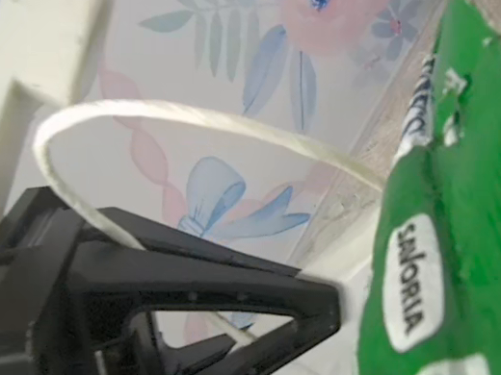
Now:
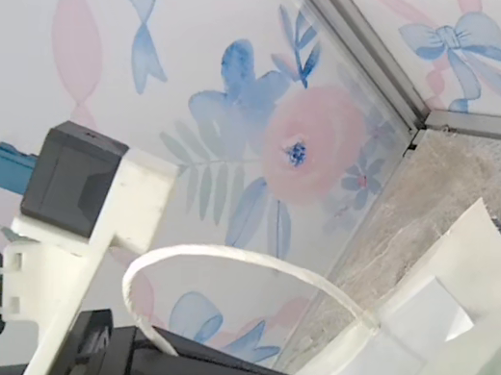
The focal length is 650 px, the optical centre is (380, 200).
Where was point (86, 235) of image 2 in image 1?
out of view
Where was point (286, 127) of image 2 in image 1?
out of view
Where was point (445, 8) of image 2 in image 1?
out of view
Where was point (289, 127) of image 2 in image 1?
out of view
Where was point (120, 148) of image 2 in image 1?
out of view
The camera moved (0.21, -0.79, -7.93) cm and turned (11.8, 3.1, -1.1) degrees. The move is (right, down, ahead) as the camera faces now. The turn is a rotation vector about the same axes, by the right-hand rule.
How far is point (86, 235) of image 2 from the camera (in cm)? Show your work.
In image 1: out of view, so can't triangulate
Depth by eye ≈ 23.2 cm
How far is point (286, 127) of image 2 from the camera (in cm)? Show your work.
In image 1: out of view, so can't triangulate
Depth by eye ≈ 72.7 cm
